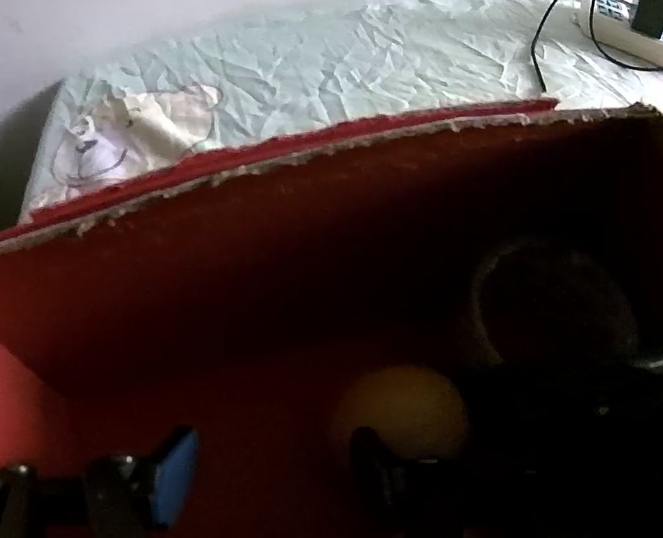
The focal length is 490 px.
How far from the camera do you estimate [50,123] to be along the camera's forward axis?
0.40 metres

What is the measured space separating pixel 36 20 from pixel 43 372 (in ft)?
1.37

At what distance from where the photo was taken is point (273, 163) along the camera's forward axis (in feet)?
0.47

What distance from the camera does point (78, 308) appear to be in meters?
0.17

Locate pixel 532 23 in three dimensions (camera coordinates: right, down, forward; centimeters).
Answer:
(23.6, -28.7, 47.4)

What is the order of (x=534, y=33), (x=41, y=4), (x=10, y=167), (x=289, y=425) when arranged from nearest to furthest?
(x=289, y=425), (x=41, y=4), (x=534, y=33), (x=10, y=167)

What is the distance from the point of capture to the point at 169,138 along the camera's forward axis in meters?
0.36

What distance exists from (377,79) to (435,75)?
5.4cm

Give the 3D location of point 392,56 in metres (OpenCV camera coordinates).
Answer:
(0.060, -0.200, 0.424)

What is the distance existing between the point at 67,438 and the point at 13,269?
0.11 meters

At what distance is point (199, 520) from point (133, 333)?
0.303 feet

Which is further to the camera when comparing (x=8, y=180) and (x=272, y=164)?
(x=8, y=180)

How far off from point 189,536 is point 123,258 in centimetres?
13.2

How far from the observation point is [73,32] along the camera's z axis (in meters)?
0.43

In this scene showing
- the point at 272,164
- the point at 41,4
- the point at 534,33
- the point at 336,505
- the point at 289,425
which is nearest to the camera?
the point at 272,164

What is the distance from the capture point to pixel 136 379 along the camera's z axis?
0.22m

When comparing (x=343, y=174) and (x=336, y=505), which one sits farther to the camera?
(x=336, y=505)

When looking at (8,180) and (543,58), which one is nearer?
(543,58)

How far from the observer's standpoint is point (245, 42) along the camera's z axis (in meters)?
0.45

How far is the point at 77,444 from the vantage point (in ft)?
0.69

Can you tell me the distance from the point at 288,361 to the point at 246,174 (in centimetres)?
12.2

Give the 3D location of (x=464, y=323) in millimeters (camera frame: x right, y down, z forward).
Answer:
(57, 22, 201)

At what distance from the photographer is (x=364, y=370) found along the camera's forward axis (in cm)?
23.4
